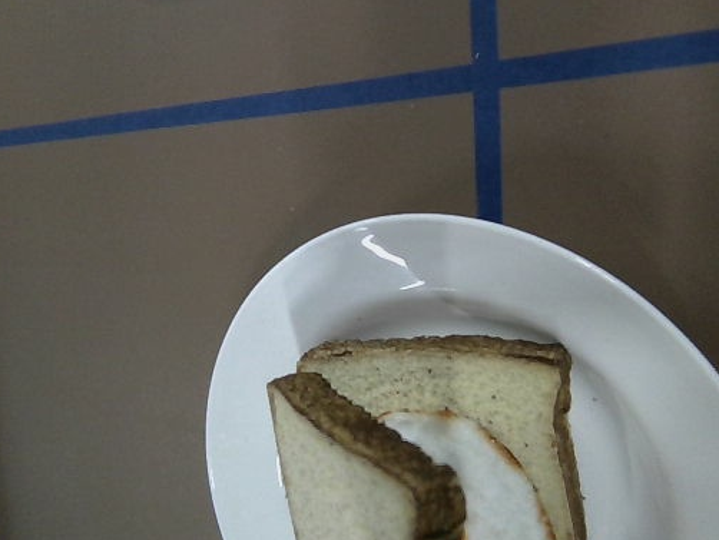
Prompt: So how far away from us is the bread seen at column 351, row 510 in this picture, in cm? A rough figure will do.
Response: Estimated at 16 centimetres.

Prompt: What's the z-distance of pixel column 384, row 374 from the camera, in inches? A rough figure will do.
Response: Maybe 10 inches.

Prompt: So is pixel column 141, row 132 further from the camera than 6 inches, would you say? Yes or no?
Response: Yes

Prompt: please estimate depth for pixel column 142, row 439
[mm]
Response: The camera is 380 millimetres from pixel column 142, row 439.

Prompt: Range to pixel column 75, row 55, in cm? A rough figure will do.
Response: The depth is 36 centimetres.

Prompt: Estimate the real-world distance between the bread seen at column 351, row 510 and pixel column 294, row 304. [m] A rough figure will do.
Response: Looks like 0.13 metres.

